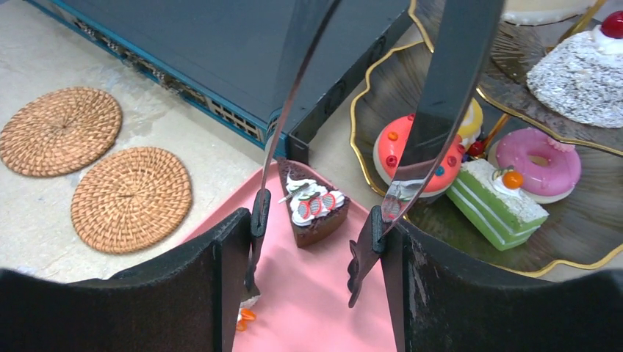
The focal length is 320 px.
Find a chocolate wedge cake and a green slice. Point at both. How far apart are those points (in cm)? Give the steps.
Chocolate wedge cake: pixel (312, 209), depth ≈ 23.0 cm
Green slice: pixel (496, 205), depth ≈ 22.5 cm
Offset across the image ≈ 13.0 cm
Depth offset = 23.0 - 22.5 = 0.5 cm
Straight-line distance = √(offset across the image² + depth offset²) = √(13.0² + 0.5²) = 13.0 cm
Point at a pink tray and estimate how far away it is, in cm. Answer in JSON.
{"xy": [316, 293], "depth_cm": 23.7}
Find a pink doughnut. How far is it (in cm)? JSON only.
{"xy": [540, 161], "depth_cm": 25.8}
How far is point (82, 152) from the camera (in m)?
0.29
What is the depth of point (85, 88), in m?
0.33
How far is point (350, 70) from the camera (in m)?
0.30
